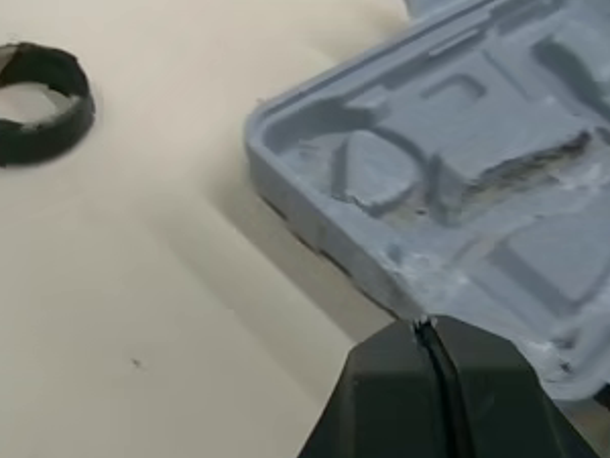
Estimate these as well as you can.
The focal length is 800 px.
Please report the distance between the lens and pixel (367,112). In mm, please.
Around 245mm.
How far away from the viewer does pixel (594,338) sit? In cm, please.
Around 20.5cm.
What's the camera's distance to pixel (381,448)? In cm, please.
Around 6.6cm.
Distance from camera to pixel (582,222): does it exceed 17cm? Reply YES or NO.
YES.
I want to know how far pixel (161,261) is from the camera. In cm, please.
Around 21.5cm.
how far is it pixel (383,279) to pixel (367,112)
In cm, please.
Around 6.5cm.
